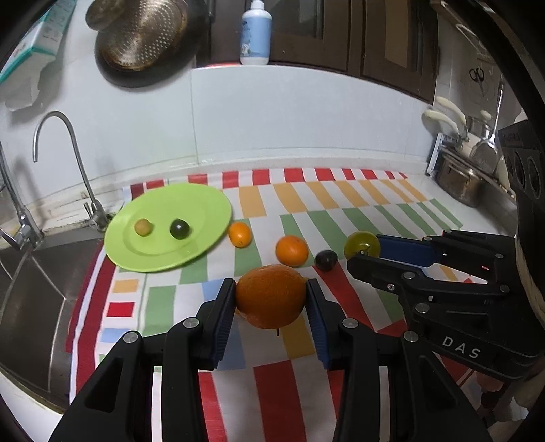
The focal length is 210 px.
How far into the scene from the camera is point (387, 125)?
446 mm

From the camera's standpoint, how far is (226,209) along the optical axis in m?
0.320

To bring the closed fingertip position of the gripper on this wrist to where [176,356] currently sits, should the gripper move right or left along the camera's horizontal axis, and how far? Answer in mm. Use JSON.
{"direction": "left", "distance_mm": 31}

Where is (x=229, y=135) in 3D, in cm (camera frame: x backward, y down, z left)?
(-39.1, -19.4, 8.3)

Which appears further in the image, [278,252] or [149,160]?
[149,160]

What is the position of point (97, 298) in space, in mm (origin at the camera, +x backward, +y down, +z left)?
(-197, 89, 230)

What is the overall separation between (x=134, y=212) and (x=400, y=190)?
587mm

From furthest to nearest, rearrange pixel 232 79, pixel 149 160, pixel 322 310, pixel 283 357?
pixel 149 160 > pixel 232 79 > pixel 283 357 > pixel 322 310

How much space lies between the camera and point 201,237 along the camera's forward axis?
0.281 metres

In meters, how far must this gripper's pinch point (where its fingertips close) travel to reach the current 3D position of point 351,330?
0.069

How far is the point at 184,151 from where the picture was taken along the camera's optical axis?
1.264 feet

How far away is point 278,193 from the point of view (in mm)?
398

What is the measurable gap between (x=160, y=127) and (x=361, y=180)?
0.467 metres

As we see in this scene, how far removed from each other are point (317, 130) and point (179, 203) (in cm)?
33.3

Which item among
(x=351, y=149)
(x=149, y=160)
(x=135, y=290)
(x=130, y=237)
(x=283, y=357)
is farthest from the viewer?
(x=351, y=149)

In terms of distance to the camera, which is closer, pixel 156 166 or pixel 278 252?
pixel 278 252

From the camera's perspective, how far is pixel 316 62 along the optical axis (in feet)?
1.209

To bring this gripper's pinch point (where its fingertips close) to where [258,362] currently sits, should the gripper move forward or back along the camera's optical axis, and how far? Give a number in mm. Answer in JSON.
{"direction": "forward", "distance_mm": 37}

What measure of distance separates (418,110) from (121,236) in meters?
0.781

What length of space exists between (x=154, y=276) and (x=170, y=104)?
31.3 centimetres

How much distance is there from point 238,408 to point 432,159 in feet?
2.578

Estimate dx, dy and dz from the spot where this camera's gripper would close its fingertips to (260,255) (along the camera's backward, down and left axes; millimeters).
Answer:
(-143, -3, 13)

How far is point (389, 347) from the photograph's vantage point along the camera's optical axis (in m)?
0.062

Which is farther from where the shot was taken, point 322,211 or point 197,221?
point 322,211

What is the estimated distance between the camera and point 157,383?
5.35 inches

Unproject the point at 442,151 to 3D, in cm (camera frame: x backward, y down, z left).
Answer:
(-46.4, -25.3, -55.1)

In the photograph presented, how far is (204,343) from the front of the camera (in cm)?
6.8
